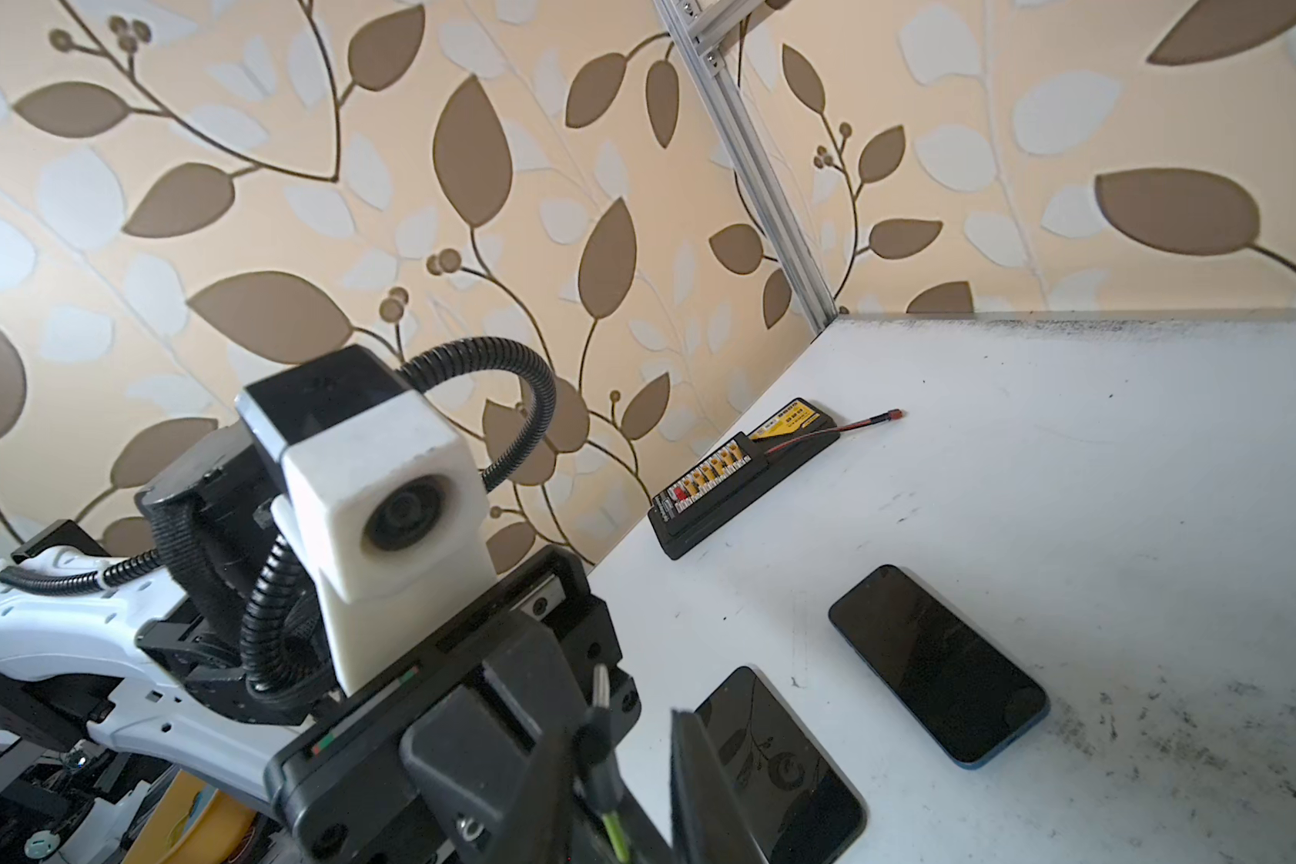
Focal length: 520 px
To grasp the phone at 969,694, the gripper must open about 7 centimetres.
